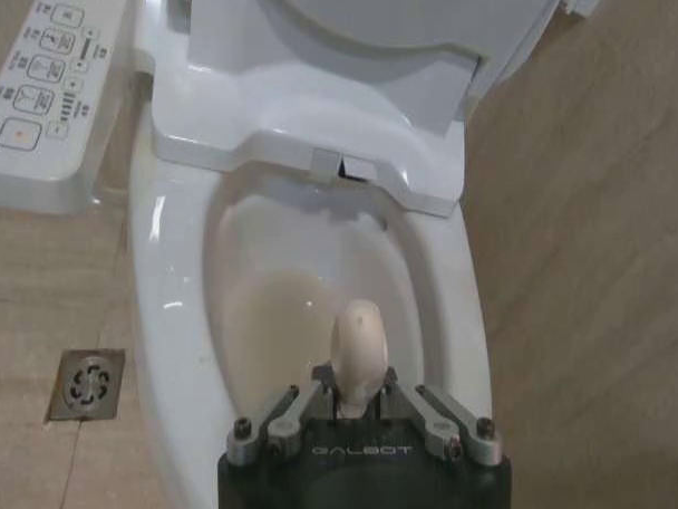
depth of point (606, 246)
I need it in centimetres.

I'd estimate 59.0 cm.

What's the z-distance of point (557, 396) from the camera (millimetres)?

651 mm or so.

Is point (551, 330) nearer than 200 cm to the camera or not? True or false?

true

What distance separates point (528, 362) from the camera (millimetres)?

Depth: 715 mm.

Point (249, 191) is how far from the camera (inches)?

The depth is 19.2 in.

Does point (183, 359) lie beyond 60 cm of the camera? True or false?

false

